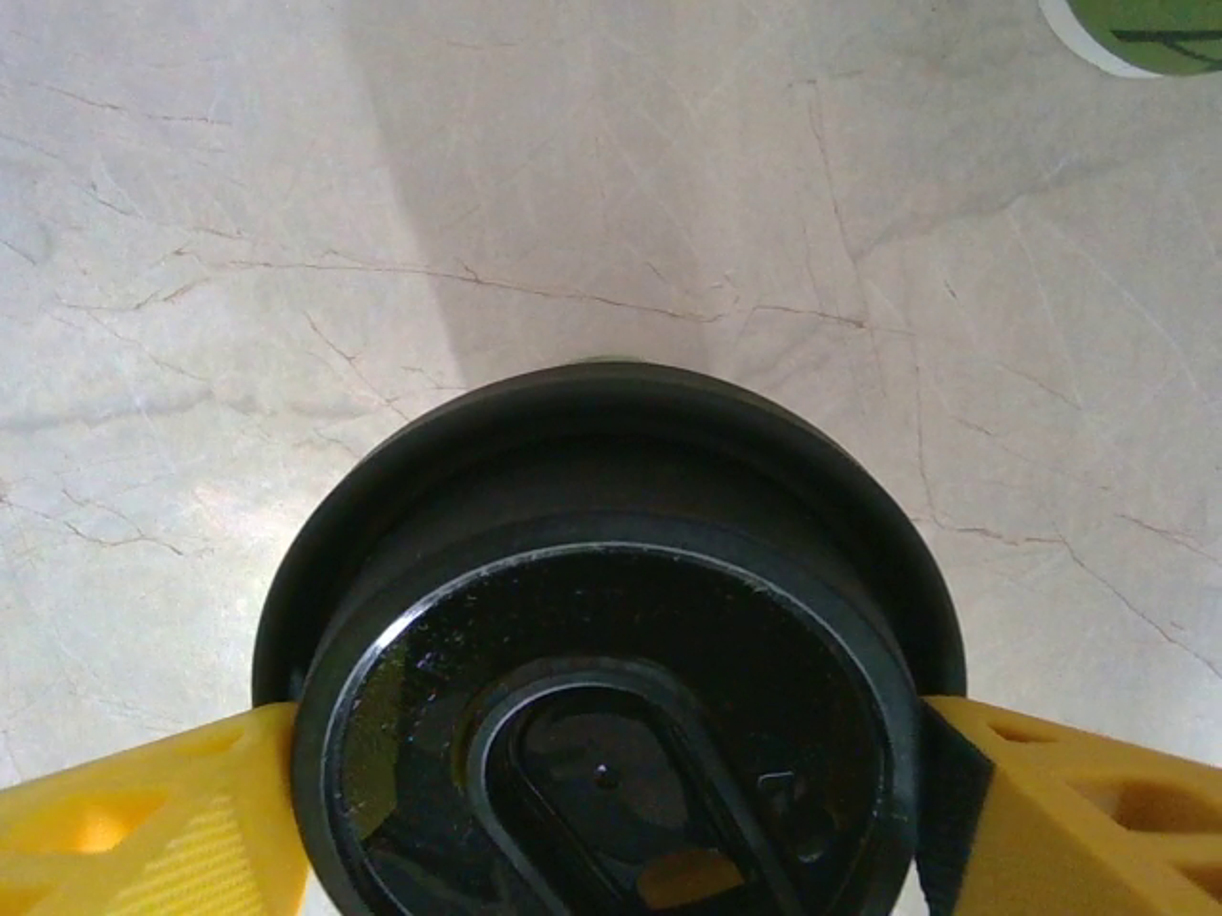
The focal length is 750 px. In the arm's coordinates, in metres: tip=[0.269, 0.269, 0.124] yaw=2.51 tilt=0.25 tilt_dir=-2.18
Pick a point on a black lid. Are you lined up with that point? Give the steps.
Black lid: pixel (611, 649)
Spot straight below the gripper: (614, 743)
Offset right in the picture ≈ 0.001 m
Offset up in the picture ≈ 0.018 m
Picture right, in the arm's axes = (cos(yaw), sin(yaw)) = (cos(2.51), sin(2.51)) = (-0.807, 0.590)
Picture up, in the arm's axes = (-sin(yaw), cos(yaw)) = (-0.590, -0.807)
Move = offset right × picture right + offset up × picture up = 0.001 × (-0.807, 0.590) + 0.018 × (-0.590, -0.807) = (-0.011, -0.014) m
New position = tip + move = (0.269, 0.269) + (-0.011, -0.014) = (0.258, 0.255) m
Length of the move = √((-0.011)² + (-0.014)²) = 0.018 m
Lined up (within 0.02 m)? 0.018 < 0.02, so yes
